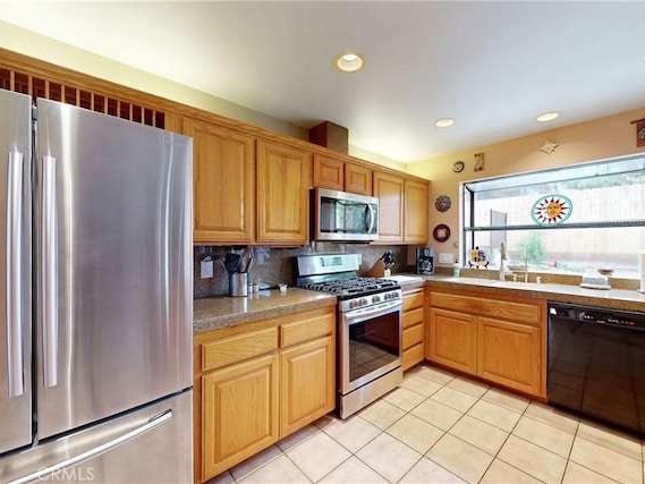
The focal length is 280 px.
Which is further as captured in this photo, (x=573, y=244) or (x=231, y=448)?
(x=573, y=244)

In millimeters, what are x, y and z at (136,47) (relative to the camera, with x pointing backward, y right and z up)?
(-1659, -1063, 1126)

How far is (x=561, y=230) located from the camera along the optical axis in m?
2.69

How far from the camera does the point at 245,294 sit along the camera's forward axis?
2085 mm

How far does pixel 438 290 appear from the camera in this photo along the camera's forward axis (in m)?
2.80

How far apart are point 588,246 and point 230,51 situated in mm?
3460

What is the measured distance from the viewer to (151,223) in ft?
3.90

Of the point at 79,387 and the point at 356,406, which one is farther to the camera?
the point at 356,406

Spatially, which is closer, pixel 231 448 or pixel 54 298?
pixel 54 298

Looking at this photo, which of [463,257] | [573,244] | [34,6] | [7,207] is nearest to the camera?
[7,207]

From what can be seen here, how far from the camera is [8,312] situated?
0.91 meters

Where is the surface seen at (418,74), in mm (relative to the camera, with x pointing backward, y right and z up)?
(-1805, 651, 1121)

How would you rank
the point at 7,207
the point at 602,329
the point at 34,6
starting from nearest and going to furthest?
the point at 7,207 → the point at 34,6 → the point at 602,329

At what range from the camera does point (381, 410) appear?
2161mm

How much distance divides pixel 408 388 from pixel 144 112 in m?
2.89

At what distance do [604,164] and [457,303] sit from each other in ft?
6.10

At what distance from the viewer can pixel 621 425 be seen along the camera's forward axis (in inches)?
70.2

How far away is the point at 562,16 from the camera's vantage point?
1.29 metres

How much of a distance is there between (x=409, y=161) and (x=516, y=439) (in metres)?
3.14

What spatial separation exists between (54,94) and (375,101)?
6.40 ft

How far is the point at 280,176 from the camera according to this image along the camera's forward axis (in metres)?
2.17

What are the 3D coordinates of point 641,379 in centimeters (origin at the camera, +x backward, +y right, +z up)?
(-170, 211, -90)

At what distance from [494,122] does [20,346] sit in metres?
3.34
